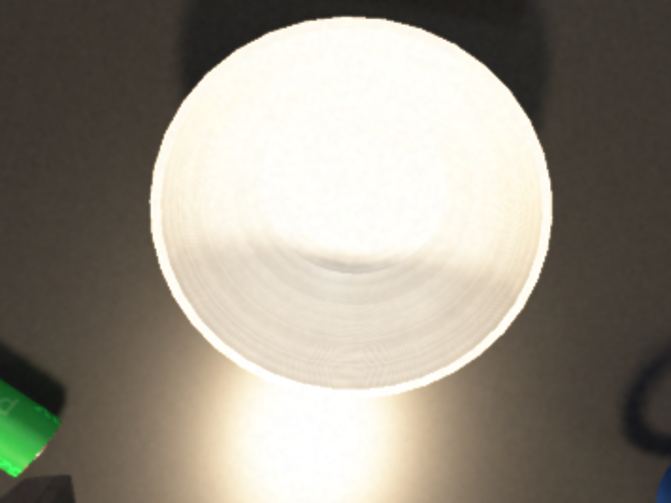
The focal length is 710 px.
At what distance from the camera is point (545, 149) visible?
261 mm

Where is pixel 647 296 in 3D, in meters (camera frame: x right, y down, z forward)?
(0.129, 0.019, 0.281)

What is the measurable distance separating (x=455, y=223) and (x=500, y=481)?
130 millimetres

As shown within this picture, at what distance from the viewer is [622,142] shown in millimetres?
259

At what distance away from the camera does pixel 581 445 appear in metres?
0.31

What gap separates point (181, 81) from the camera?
25.6 centimetres

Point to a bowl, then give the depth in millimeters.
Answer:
(351,208), 267 millimeters

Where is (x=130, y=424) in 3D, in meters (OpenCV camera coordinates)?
(-0.085, 0.073, 0.308)

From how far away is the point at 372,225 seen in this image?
0.27 m

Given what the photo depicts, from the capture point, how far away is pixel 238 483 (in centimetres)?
31.8

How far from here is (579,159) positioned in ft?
0.86

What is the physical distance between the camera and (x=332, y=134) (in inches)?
10.13
